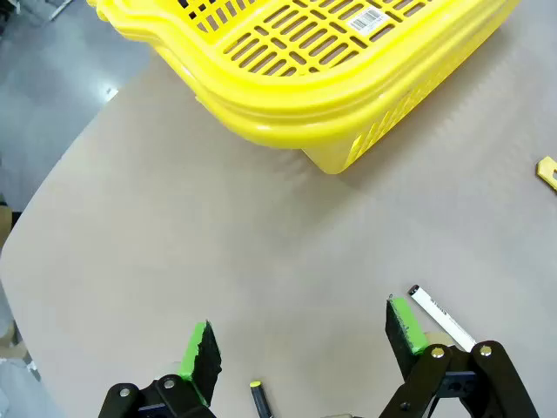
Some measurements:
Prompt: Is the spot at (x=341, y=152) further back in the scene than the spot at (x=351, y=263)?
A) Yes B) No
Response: B)

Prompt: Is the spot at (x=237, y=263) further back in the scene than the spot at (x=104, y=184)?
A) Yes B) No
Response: B)

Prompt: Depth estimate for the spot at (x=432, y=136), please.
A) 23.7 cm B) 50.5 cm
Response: A)

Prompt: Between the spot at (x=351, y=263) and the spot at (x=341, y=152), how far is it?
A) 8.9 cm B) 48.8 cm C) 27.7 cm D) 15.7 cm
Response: A)

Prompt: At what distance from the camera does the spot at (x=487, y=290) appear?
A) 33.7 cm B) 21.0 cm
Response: B)

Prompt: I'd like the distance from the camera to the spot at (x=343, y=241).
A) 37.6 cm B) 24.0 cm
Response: B)

